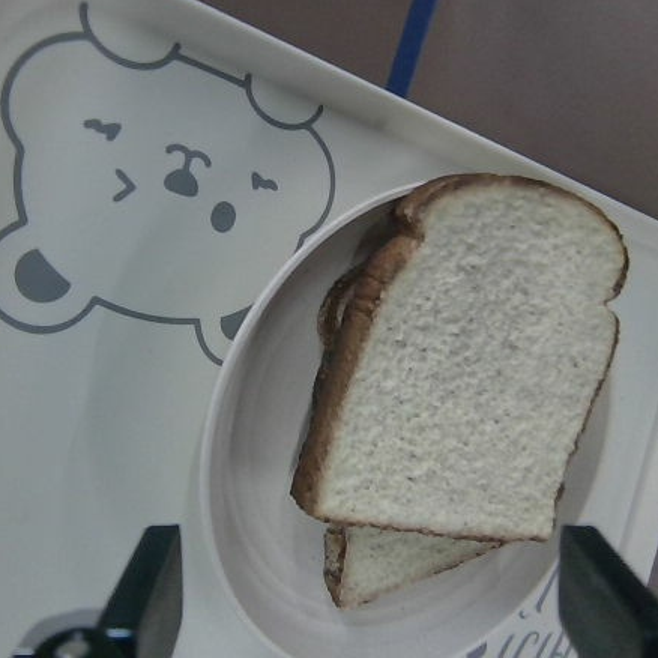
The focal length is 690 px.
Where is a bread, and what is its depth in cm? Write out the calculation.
Location: (466, 364)
Edge pixels: (409, 529), (528, 179)
Span in the image = sqrt((528 - 409)**2 + (529 - 179)**2) = 370 px
Physical span ~ 13.4 cm
Depth = focal length * physical span / span in the image = 690 * 13.4 / 370 = 25.0 cm
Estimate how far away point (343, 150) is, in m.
0.259
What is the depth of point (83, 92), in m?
0.213
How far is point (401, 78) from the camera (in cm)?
27.2
